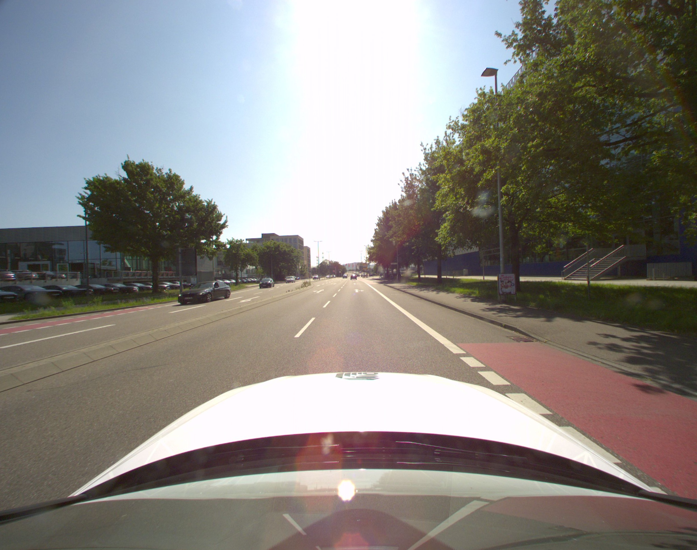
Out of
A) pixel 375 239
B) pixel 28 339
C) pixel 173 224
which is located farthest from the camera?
pixel 375 239

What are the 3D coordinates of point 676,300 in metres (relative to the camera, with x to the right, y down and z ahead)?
(12.94, 1.07, 10.43)

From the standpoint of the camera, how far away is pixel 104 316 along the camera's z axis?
1305 cm

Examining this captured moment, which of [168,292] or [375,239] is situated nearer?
[168,292]

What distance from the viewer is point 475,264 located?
173 feet

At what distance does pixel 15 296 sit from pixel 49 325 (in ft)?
51.0

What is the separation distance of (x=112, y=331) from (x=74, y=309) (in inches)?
451

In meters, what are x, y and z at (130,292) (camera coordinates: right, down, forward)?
(-23.15, 1.98, 27.12)

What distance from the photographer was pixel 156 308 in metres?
15.4

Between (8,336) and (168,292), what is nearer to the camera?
(8,336)

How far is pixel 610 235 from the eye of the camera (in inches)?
669

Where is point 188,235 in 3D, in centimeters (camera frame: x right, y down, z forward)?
(-1717, -387, 2712)

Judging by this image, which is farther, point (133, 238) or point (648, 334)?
point (133, 238)

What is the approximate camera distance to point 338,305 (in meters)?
13.0

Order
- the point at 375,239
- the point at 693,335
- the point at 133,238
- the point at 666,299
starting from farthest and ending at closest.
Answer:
1. the point at 375,239
2. the point at 133,238
3. the point at 666,299
4. the point at 693,335

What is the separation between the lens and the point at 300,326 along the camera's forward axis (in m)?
7.82

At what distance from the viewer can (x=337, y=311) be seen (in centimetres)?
1099

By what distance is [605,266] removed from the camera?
2200 cm

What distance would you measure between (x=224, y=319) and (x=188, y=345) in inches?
142

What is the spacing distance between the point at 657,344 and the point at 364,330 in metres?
5.88

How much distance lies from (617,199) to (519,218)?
16.0 ft

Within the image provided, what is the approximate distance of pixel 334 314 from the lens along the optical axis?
10373 mm

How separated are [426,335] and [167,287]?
39.3m
